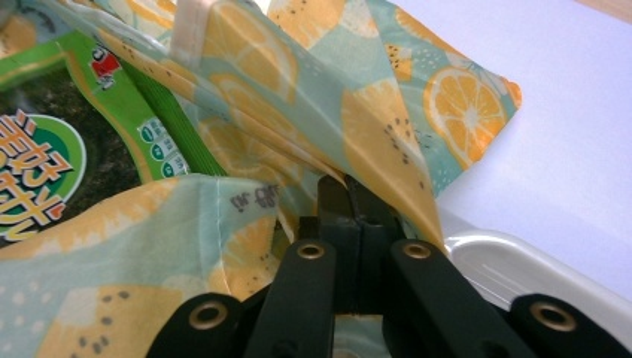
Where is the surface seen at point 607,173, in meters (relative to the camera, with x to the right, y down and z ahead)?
(0.146, -0.002, 0.161)

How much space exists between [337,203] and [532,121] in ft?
0.467

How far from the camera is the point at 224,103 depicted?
0.095 m

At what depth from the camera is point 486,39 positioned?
19.4 cm

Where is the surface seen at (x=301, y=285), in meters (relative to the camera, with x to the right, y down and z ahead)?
(-0.003, 0.020, 0.061)

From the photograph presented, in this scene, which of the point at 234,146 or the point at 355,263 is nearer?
the point at 355,263

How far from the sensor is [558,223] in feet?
0.488

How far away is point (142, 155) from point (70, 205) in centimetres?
3.1

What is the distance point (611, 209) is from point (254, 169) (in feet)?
0.551

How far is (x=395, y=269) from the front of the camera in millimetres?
69

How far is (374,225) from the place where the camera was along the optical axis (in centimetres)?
7.8

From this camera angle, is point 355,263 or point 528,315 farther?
point 355,263

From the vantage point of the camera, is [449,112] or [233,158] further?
[449,112]

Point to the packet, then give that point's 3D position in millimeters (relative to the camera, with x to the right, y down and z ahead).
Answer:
[67, 149], at (-101, -12, 131)

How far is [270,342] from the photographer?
48 mm

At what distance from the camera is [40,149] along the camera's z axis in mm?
131

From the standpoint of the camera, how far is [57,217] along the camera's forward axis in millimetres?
120
